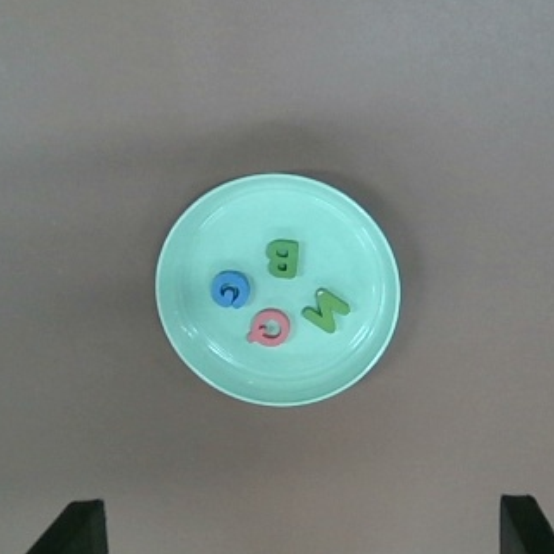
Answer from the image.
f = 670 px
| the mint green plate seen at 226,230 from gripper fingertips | 0.406m |
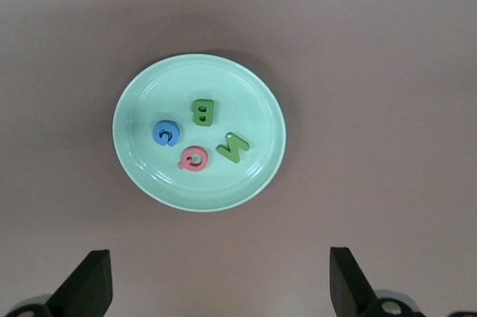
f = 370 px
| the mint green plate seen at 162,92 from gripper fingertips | 0.293m |
